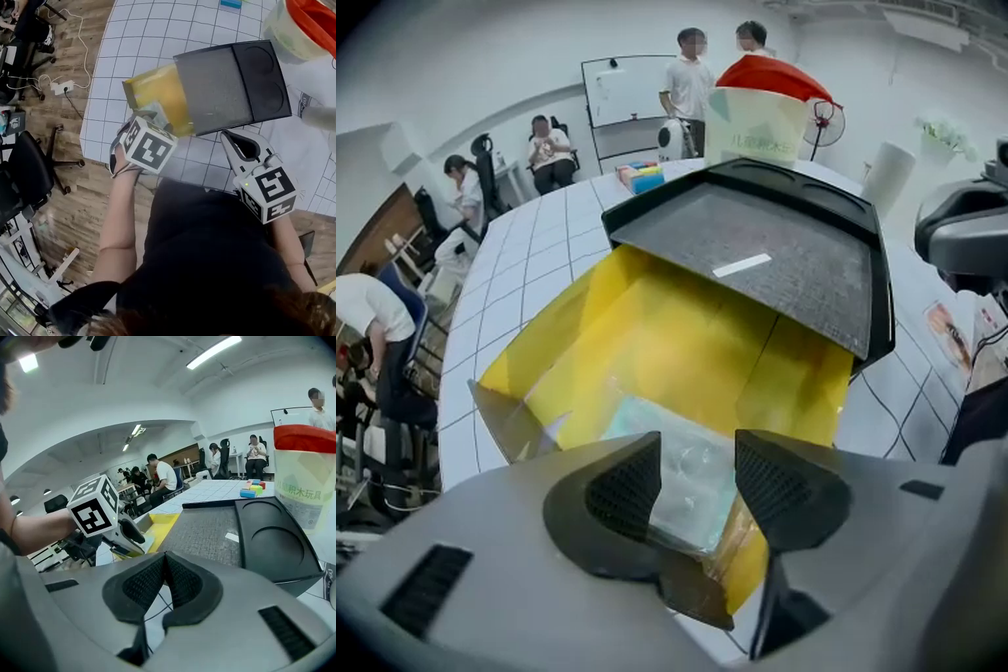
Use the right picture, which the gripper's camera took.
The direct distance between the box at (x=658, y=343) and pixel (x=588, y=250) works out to 18.1 centimetres.
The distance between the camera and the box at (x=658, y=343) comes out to 16.0 centimetres.
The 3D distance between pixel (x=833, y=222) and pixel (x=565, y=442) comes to 30.0 centimetres.
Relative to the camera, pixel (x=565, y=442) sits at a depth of 12.7 centimetres.
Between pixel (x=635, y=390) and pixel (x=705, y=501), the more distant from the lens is pixel (x=635, y=390).
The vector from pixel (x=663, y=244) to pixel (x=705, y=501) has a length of 16.9 centimetres.
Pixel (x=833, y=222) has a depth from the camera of 13.9 centimetres.
